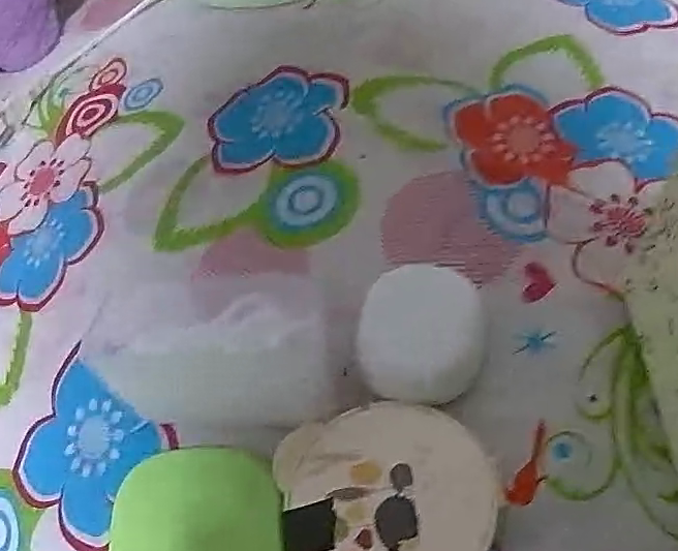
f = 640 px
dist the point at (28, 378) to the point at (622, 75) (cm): 33.3
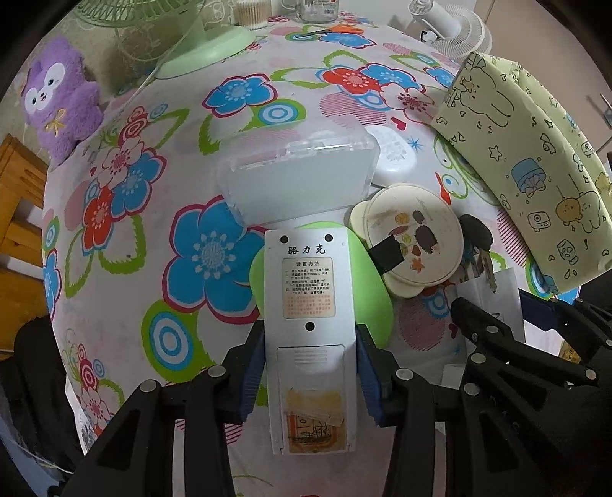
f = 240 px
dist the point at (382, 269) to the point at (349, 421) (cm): 8.8
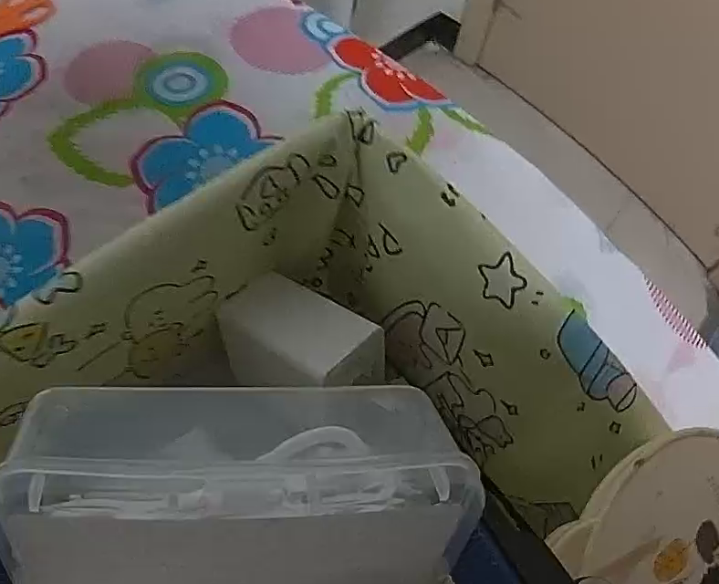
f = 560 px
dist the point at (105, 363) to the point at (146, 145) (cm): 14.8
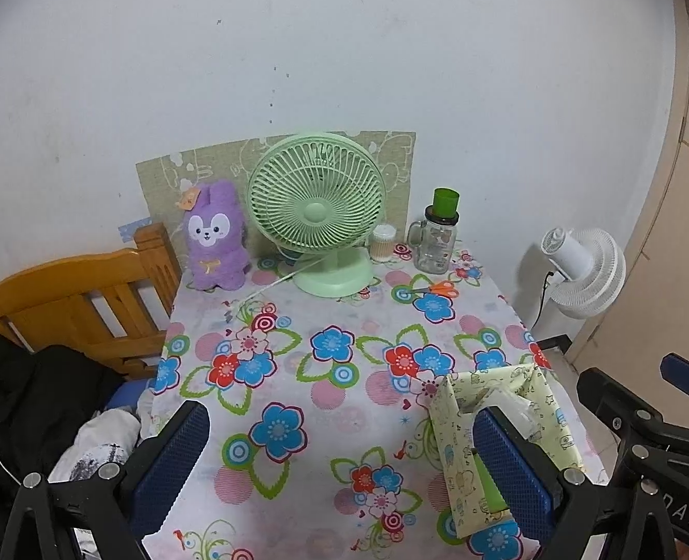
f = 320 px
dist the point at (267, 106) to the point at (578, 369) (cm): 171.4
